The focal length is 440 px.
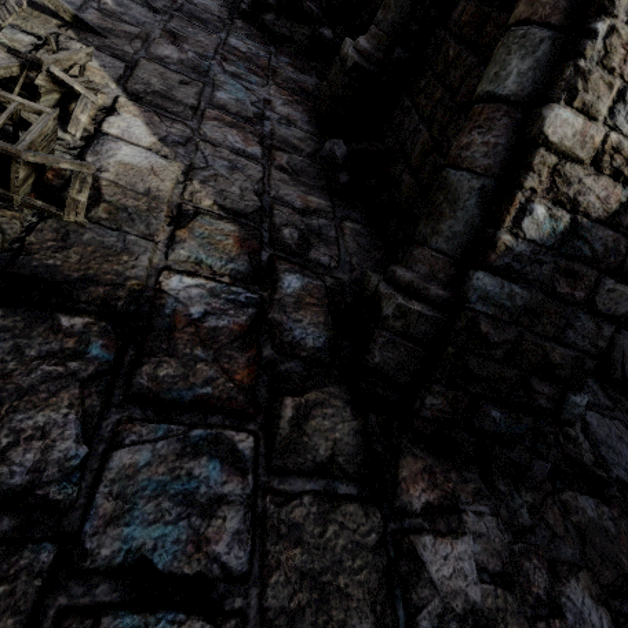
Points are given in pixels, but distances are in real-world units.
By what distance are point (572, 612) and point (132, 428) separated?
10.9 ft

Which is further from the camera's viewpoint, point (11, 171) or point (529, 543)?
point (529, 543)

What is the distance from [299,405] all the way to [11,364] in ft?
6.04

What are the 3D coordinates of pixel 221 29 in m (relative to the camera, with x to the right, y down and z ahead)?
(-1.76, -5.42, 7.92)

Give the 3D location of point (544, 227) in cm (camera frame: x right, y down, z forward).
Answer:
(177, -67, 327)

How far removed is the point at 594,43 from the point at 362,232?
3.05 m

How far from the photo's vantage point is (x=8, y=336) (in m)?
2.76

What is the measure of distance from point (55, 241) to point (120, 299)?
0.68 metres

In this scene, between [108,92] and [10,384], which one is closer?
[10,384]

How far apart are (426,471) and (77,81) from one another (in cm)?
478

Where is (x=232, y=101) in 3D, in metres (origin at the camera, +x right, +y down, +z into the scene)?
(-1.20, -3.14, 6.22)

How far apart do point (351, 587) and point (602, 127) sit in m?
3.55

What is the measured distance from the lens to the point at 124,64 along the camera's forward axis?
5.49 meters

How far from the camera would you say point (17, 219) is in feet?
10.8

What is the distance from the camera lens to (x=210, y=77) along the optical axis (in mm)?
6394

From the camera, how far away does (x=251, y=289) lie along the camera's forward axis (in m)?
3.93

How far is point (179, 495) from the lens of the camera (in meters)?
2.65

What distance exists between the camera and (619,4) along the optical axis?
9.26 ft

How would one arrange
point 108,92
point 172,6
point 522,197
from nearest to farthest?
point 522,197 < point 108,92 < point 172,6

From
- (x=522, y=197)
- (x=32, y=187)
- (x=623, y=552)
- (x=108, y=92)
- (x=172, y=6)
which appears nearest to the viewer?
(x=522, y=197)

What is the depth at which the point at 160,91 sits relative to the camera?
546cm

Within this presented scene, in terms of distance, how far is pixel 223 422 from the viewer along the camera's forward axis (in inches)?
120
